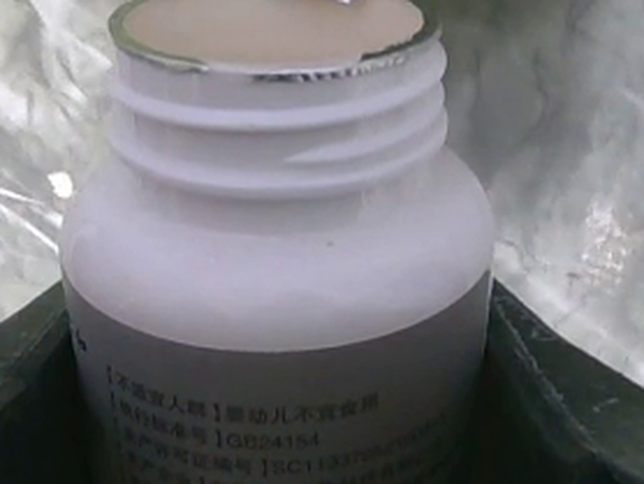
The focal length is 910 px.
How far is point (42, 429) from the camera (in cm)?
9.6
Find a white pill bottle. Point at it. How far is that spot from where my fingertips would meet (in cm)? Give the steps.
Where the fingertips would meet: pixel (299, 276), depth: about 14.9 cm
White pill bottle: pixel (279, 242), depth: about 8.7 cm
Forward = object depth - fingertip depth = 8.7 - 14.9 = -6.2 cm
Right of the fingertips: about 0.1 cm
Down from the fingertips: about -1.1 cm
Straight-line distance = sqrt(forward^2 + right^2 + down^2) = sqrt((-6.2)^2 + 0.1^2 + (-1.1)^2) = 6.3 cm
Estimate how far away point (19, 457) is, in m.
0.090
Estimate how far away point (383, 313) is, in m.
0.088
